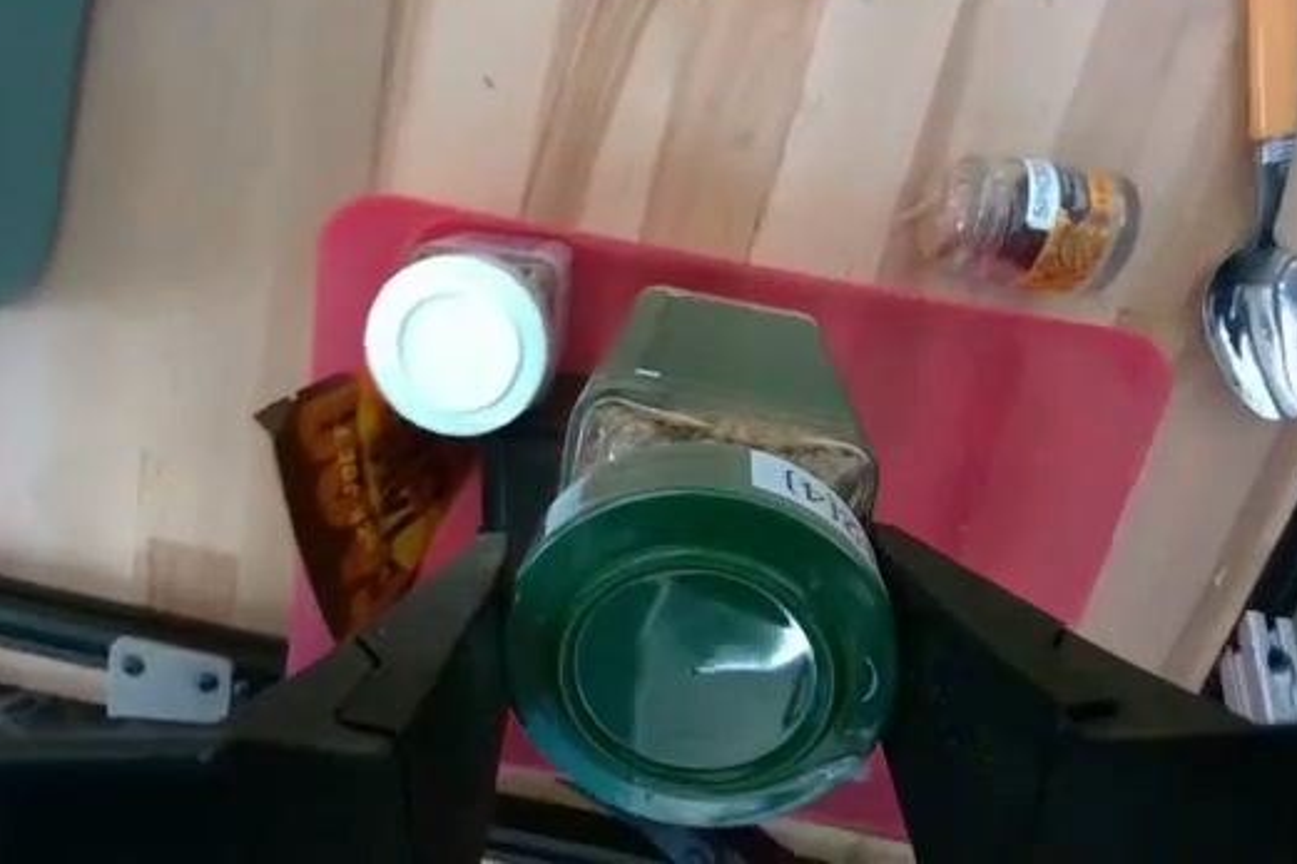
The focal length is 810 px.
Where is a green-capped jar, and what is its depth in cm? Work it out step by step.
Location: (703, 618)
Opposite edges: (509, 633), (892, 633)
Size in pixels = 892 - 509 = 383 px
Actual size ≈ 4.0 cm
Depth = focal length · actual size / size in pixels = 810 · 4.0 / 383 = 8.5 cm
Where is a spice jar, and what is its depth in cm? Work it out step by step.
Location: (1029, 220)
Opposite edges: (1015, 285), (1037, 160)
Size in pixels = √((1037 - 1015)² + (285 - 160)²) = 127 px
Actual size ≈ 3.9 cm
Depth = focal length · actual size / size in pixels = 810 · 3.9 / 127 = 24.9 cm
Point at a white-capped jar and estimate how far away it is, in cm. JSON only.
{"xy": [471, 307], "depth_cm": 19.3}
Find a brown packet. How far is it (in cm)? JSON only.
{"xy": [372, 474], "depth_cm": 22.6}
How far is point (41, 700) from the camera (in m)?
0.343
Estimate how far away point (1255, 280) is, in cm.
27.5
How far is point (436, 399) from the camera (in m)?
0.198
